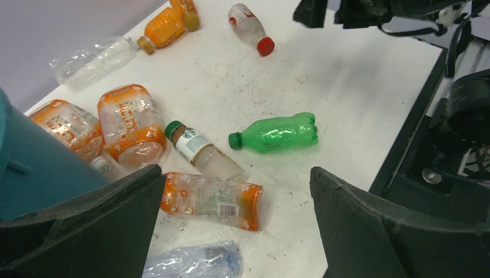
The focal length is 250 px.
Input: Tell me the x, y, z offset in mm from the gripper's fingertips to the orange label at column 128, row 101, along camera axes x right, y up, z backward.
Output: [-212, 94, -321]
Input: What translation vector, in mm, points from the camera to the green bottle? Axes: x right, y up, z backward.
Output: [57, 15, -435]
